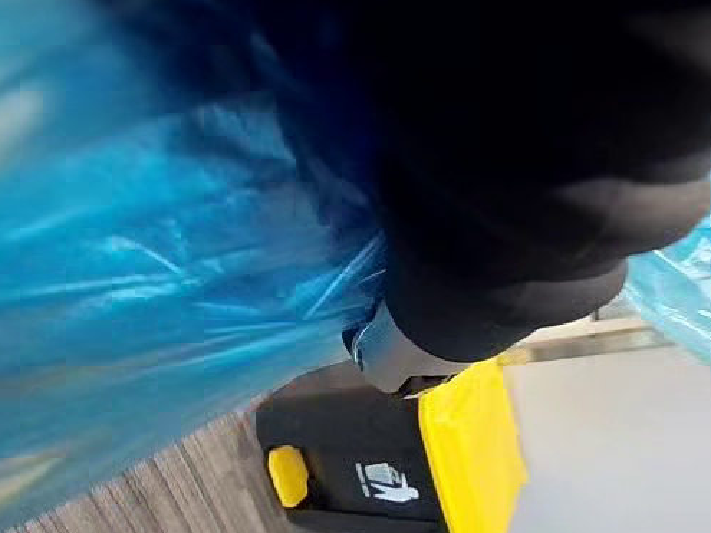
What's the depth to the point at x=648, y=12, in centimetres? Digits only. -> 4.1
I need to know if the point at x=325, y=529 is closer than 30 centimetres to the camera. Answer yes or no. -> no
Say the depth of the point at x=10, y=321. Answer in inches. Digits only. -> 2.8
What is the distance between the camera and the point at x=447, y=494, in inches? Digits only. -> 24.0
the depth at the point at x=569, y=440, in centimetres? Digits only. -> 83.1
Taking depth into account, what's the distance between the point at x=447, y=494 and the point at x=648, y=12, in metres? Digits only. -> 0.685
